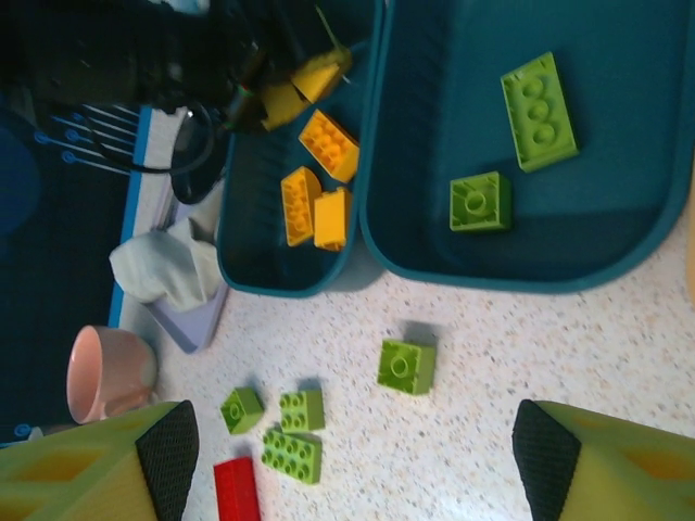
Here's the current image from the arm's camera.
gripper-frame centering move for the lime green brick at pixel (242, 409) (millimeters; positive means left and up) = 99, -215
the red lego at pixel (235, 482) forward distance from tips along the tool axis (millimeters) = 185
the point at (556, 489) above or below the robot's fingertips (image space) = below
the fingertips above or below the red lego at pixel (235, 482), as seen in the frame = above
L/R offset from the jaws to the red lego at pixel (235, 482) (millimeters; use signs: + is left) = 105
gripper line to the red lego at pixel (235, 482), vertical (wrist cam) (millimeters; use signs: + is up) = -271
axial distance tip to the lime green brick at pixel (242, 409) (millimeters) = 218
